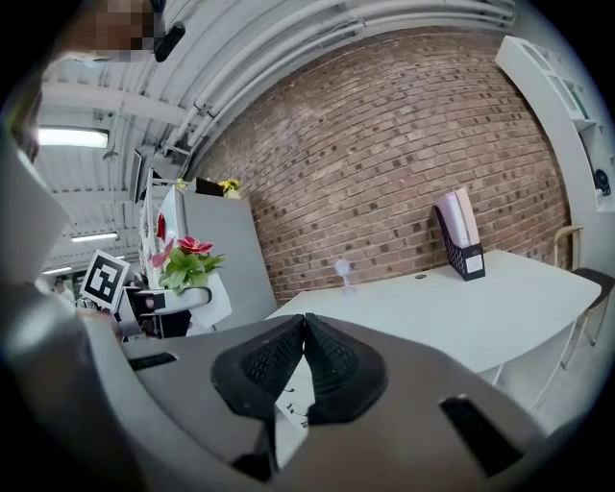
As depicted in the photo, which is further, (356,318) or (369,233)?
(369,233)

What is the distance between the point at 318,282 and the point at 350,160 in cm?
77.9

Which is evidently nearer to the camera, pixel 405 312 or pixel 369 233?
pixel 405 312

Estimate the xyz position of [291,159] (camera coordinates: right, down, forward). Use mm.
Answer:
(-117, -588, 927)

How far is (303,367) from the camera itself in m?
0.31

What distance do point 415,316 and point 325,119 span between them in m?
1.15

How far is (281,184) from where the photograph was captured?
0.98 metres

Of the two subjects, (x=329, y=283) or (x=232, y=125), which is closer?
(x=329, y=283)

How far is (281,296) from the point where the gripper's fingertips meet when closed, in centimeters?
107.0

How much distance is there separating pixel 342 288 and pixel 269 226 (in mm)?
680

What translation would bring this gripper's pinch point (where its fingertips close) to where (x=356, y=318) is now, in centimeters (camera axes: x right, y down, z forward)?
(18.2, 21.9, 36.9)

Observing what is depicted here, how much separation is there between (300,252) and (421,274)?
2.373 ft

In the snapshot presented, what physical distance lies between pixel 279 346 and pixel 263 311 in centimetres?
95.1

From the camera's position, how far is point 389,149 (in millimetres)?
654

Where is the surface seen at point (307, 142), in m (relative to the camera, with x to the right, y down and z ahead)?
(-0.010, -0.676, 0.863)

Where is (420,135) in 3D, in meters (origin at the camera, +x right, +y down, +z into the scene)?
(0.610, -0.590, 0.563)

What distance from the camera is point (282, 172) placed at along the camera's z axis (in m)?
0.97

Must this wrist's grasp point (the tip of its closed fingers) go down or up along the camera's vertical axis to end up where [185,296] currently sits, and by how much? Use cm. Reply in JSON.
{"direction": "down", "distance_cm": 2.1}

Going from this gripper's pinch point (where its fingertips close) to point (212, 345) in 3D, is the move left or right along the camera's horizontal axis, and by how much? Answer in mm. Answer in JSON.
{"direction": "left", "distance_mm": 39}

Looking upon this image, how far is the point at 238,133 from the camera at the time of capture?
116.4 cm

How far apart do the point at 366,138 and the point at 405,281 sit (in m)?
0.80

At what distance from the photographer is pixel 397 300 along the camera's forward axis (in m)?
0.49

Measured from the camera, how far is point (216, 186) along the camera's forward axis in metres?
0.83

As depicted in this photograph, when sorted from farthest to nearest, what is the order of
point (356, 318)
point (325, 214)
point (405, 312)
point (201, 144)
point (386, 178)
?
point (201, 144) > point (325, 214) > point (386, 178) > point (356, 318) > point (405, 312)

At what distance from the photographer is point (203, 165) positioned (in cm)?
152.0

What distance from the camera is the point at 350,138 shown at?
73.9 cm

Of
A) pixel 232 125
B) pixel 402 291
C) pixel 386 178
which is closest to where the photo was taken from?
pixel 402 291
